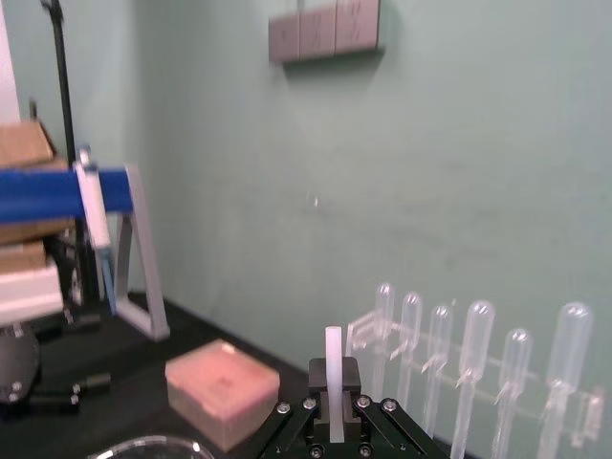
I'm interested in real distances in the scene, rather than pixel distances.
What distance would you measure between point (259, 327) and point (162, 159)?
2.023 ft

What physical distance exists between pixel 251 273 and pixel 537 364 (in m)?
0.67

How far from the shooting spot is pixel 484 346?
226mm

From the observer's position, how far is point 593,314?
0.53 meters

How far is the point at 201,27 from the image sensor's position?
0.96 m

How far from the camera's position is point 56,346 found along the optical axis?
22.69 inches

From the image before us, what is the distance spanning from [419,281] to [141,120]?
1.04 meters

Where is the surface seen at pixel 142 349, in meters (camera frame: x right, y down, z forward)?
(-0.260, 0.177, 0.580)

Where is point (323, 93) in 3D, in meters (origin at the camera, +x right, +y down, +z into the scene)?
(0.028, -0.289, 0.761)

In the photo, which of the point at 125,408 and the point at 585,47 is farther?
the point at 585,47

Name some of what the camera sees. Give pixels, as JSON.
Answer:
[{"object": "rod", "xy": [334, 359]}]

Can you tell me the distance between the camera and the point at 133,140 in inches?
50.78

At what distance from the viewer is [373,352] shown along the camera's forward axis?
0.955ft

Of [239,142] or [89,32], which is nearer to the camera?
[239,142]

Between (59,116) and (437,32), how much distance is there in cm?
175.0

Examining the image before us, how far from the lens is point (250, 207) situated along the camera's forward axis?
3.168ft

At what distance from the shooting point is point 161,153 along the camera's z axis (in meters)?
1.19

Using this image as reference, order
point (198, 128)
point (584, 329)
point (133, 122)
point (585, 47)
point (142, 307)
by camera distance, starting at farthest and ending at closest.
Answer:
1. point (133, 122)
2. point (198, 128)
3. point (142, 307)
4. point (585, 47)
5. point (584, 329)
